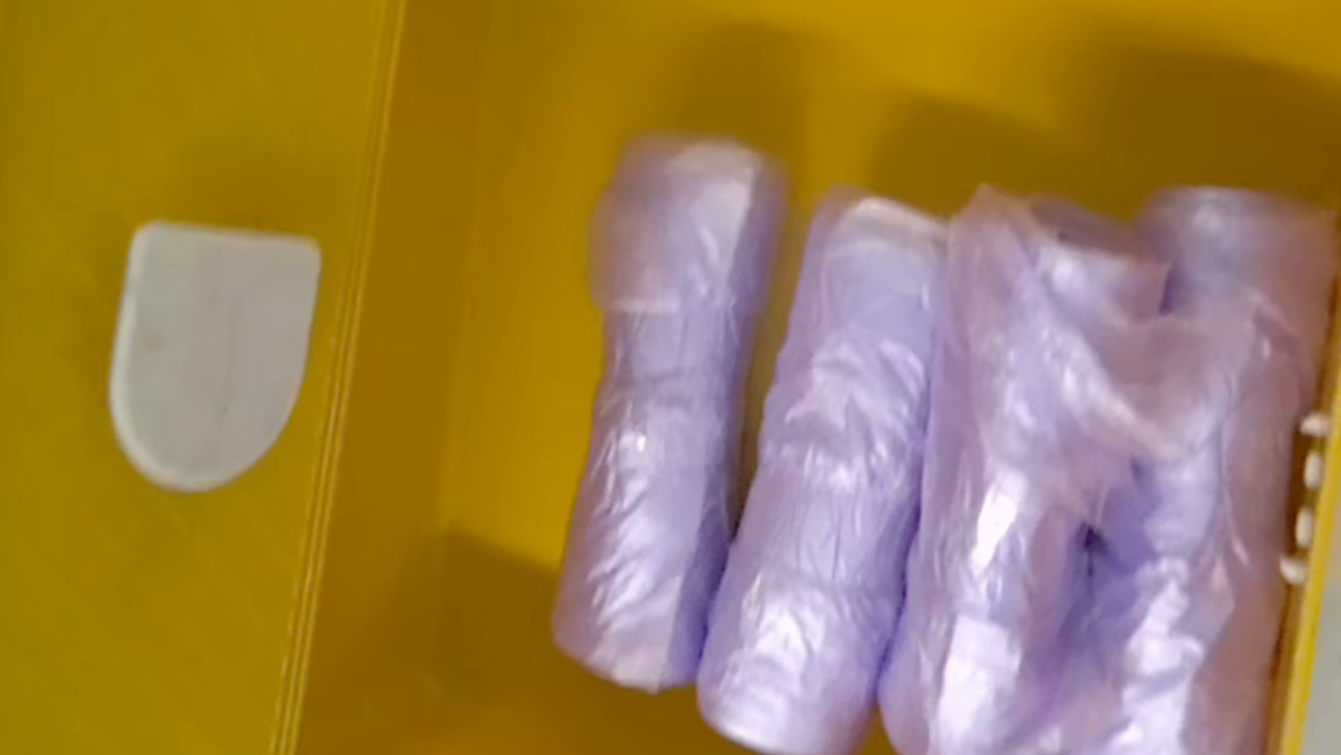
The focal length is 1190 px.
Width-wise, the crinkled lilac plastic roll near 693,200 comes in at 3.0 cm.
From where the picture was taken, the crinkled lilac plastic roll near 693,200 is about 23.4 cm away.
